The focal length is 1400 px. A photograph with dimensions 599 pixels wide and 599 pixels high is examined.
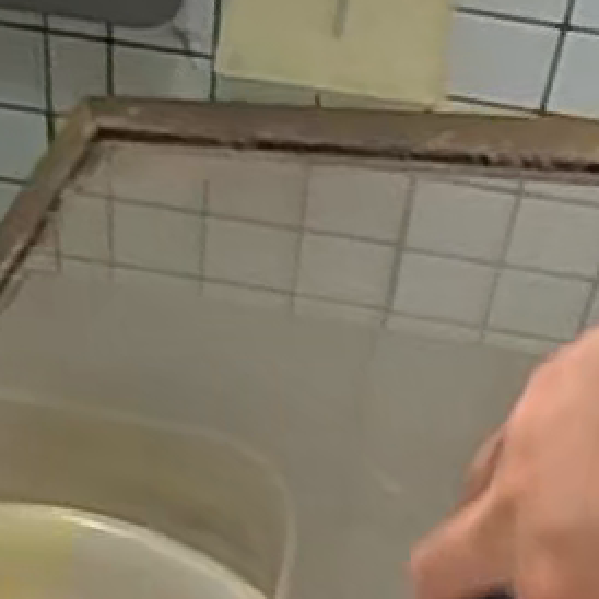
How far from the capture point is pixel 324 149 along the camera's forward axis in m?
0.60

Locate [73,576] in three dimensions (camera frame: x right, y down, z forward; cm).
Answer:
(-10.4, 12.7, 66.2)

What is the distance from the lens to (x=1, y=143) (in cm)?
132.7

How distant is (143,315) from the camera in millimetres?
1445

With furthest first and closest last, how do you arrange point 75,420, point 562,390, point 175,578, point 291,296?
point 291,296
point 75,420
point 175,578
point 562,390

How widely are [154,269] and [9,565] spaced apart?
2.533 feet

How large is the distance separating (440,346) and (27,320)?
421 mm

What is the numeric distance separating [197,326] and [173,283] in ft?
0.18

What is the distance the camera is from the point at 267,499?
117.0 centimetres

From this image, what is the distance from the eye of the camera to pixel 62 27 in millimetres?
1194

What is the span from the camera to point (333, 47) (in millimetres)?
1046

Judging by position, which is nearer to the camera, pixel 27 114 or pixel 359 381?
pixel 27 114

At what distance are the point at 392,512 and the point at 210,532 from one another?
0.548ft

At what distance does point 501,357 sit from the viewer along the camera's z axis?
1.43m

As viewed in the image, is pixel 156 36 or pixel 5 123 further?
pixel 5 123

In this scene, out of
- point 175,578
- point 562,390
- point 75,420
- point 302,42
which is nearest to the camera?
point 562,390

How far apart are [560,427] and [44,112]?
3.317 feet

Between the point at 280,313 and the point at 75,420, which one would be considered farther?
the point at 280,313

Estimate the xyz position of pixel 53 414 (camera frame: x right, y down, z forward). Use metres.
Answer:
(-0.201, 0.093, 1.163)

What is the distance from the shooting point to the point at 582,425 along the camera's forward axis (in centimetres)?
34.7

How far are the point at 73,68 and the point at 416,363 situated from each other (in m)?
0.47

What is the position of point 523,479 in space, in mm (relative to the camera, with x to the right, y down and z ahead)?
(56, 45, 355)

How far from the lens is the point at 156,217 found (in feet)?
4.47
